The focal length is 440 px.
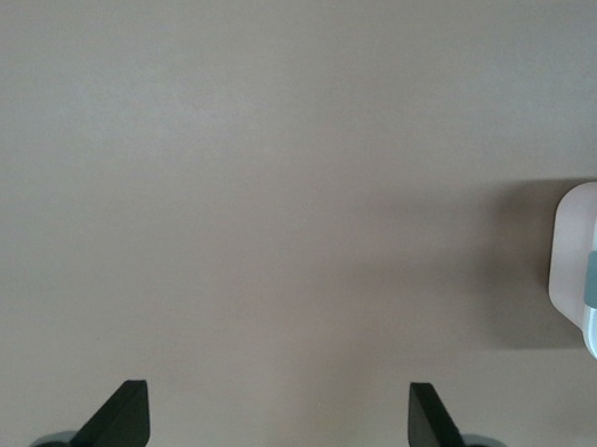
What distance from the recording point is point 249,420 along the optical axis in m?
0.69

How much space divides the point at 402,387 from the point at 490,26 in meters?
0.53

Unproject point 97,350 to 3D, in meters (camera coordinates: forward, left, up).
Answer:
(0.671, 0.307, -0.195)

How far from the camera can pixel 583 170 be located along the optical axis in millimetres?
615

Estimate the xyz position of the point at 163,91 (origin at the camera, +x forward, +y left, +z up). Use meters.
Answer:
(0.607, 0.182, 0.178)

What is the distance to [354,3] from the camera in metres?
0.58

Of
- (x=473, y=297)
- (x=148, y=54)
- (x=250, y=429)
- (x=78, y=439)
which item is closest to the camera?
(x=78, y=439)

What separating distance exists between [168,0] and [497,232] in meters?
0.55

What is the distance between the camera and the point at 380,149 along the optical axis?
2.020ft

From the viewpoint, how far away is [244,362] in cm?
67.1

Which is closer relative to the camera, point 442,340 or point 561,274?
point 561,274

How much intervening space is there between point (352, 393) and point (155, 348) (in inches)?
12.22

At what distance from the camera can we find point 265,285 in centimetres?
65.0

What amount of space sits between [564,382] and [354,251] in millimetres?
394

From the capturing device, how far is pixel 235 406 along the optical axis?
0.68m

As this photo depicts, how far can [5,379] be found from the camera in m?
0.68

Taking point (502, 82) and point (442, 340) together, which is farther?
point (442, 340)

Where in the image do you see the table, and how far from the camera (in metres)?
[277, 401], 0.681 metres
